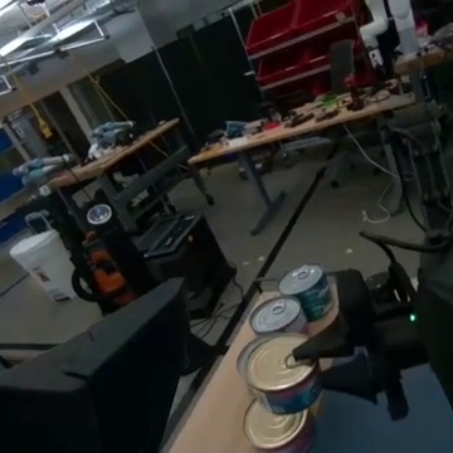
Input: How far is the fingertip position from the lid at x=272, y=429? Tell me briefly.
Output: The lid at x=272, y=429 lies roughly 0.426 m from the fingertips.
